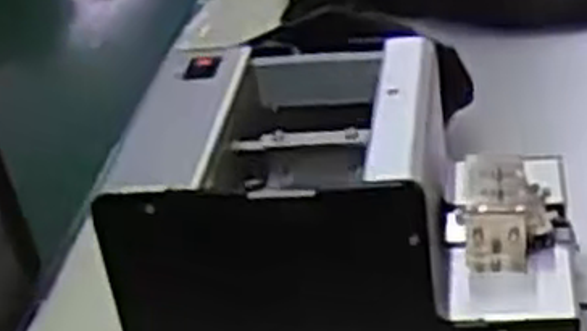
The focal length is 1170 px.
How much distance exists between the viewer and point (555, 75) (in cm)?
76.1

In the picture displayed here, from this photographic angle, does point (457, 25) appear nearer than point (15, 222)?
No

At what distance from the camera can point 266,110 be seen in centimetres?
54.1

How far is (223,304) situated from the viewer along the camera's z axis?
0.459m

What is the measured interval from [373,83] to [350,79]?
0.41 inches

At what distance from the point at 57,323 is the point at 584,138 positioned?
1.059 feet

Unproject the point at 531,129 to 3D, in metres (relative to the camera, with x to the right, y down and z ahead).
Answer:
(0.145, -0.022, 0.705)

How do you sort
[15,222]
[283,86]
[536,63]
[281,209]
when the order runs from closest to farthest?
[281,209] < [283,86] < [15,222] < [536,63]

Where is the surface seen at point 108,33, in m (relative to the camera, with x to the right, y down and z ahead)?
(-0.357, -0.257, 2.331)

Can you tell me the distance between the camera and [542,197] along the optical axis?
0.504 metres

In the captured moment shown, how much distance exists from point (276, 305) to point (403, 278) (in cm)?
5.4

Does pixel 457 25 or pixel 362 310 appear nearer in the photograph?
pixel 362 310

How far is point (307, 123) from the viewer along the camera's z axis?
0.544 meters

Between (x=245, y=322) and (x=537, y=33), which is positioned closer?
(x=245, y=322)

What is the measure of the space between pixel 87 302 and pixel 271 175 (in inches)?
4.95

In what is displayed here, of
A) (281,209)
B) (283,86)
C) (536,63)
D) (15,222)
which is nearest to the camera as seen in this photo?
(281,209)

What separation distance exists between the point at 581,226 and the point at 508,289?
180mm

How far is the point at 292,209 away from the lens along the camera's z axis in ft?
1.404

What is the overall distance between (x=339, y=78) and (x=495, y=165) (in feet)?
0.281

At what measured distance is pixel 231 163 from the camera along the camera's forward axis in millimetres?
499

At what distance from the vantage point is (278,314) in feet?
1.514

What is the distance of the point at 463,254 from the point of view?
19.02 inches

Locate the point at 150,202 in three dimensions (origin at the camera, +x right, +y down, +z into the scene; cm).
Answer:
(-5.2, 1.4, 43.7)
